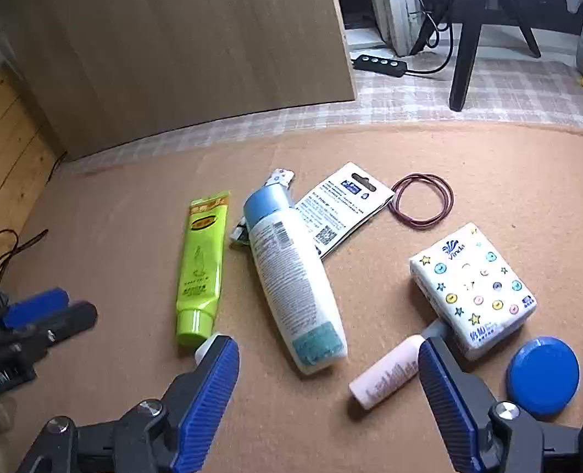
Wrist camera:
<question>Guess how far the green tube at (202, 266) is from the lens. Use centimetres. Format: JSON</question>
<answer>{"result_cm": 28.1}</answer>
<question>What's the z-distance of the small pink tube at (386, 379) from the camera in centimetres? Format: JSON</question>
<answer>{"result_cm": 18.0}</answer>
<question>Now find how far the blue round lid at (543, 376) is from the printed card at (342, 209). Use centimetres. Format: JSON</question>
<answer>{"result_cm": 19.3}</answer>
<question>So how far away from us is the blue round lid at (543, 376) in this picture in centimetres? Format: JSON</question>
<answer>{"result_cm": 14.8}</answer>
